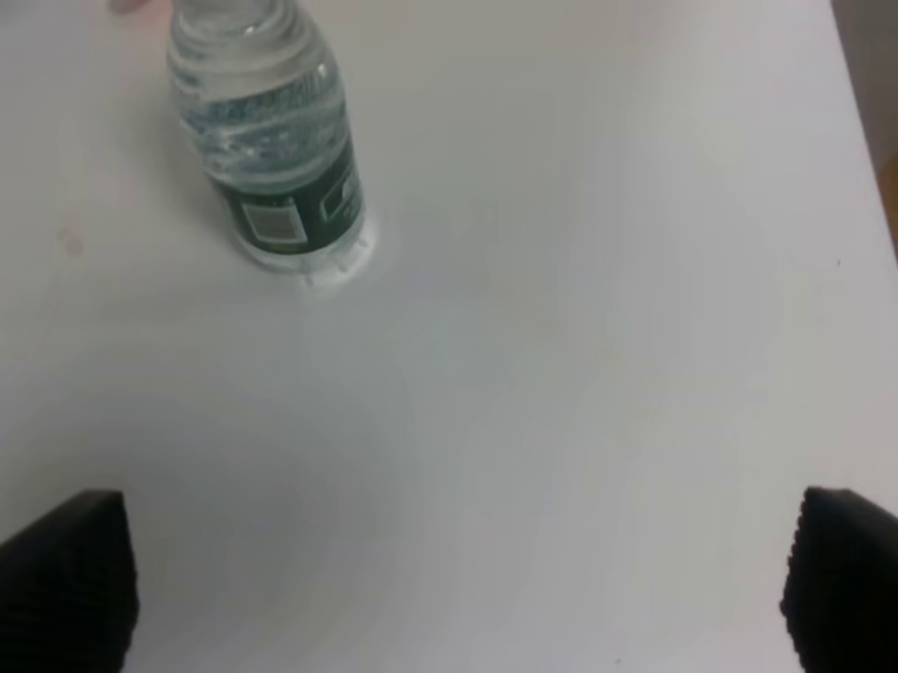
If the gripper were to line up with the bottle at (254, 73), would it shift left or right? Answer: left
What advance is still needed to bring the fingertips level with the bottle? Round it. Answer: approximately 0.18 meters
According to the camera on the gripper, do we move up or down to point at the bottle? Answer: up
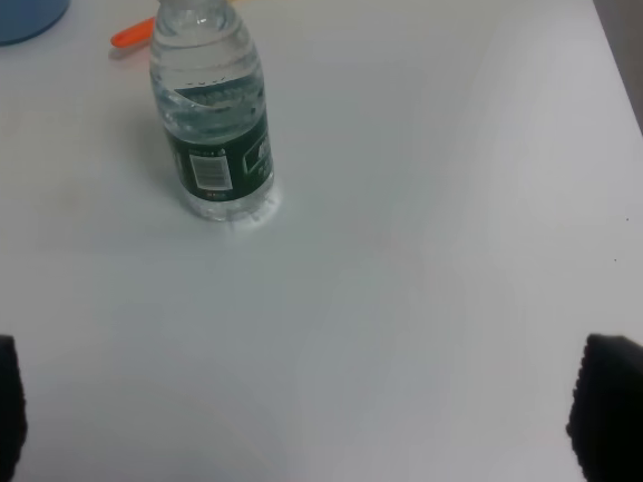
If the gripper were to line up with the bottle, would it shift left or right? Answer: left
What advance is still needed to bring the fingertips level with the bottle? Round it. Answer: approximately 0.24 meters
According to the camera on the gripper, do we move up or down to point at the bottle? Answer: up
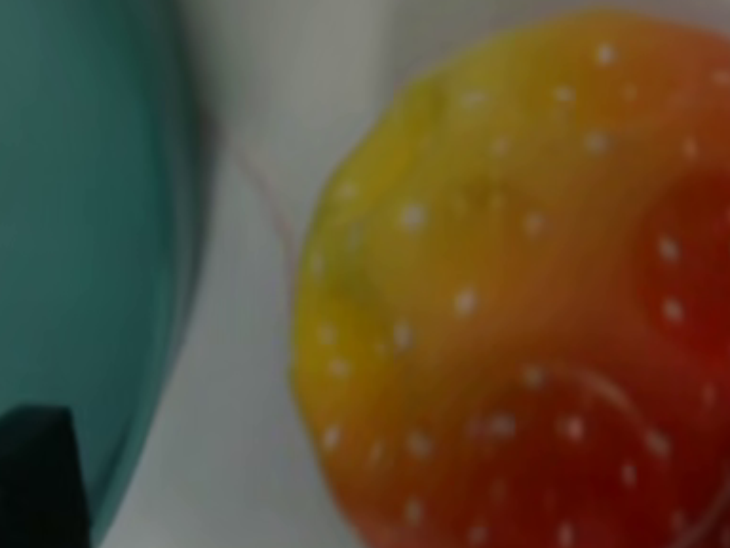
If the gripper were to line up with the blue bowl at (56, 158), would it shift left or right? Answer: left
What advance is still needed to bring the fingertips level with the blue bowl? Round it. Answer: approximately 0.06 meters
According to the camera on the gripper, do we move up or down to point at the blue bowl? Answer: up
